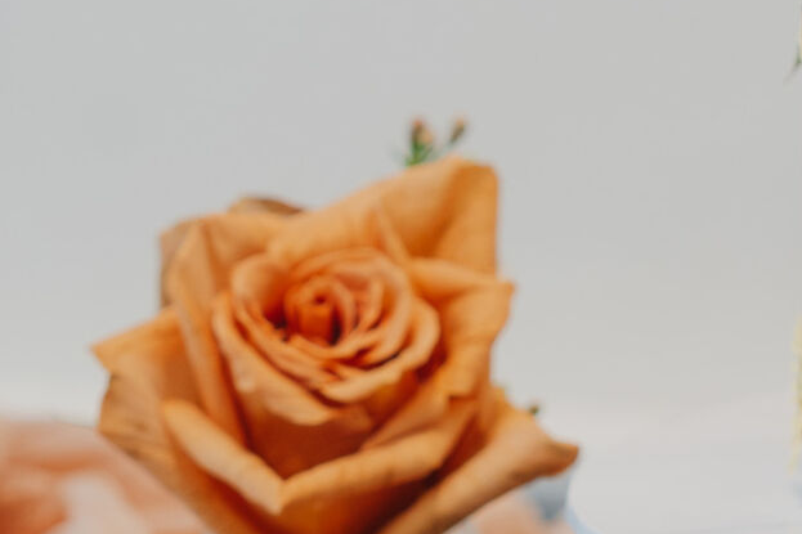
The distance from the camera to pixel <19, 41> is 1.55m.
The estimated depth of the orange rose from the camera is 1.11m.
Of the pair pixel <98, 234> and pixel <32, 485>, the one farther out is pixel <98, 234>.
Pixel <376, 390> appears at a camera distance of 1.11m.
